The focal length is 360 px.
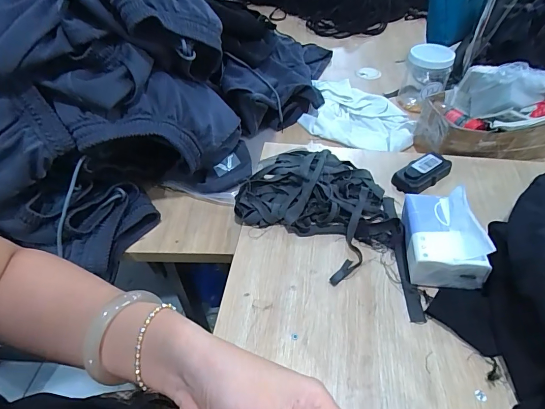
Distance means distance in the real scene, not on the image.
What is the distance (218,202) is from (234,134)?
12.9cm

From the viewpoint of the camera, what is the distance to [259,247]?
522mm

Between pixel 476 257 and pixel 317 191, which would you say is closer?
pixel 476 257

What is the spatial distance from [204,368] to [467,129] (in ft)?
1.951

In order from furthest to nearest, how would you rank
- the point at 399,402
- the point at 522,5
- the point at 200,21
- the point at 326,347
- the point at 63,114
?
the point at 522,5 > the point at 200,21 > the point at 63,114 > the point at 326,347 > the point at 399,402

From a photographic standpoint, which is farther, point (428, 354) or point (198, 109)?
point (198, 109)

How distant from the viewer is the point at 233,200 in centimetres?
62.3

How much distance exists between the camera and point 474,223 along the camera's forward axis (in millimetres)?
439

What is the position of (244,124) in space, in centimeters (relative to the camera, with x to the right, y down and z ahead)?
(-5.6, -16.3, 72.8)

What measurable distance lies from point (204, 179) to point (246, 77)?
0.232 metres

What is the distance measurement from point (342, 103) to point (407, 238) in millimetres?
418

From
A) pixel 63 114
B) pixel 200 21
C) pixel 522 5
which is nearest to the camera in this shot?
pixel 63 114

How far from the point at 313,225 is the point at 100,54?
394mm

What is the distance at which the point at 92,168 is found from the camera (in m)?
0.549

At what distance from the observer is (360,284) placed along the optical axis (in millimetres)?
476

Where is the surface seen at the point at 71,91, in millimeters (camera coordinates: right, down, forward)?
(-276, -156, 494)

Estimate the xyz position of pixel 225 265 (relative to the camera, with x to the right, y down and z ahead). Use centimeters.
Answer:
(-7.5, 9.8, 58.0)

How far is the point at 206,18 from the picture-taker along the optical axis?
0.556m

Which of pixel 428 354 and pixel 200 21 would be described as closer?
pixel 428 354

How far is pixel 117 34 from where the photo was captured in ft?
1.696

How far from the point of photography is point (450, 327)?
42.9 cm

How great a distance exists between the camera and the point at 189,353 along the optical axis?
0.750 ft

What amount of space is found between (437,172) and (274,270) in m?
0.327
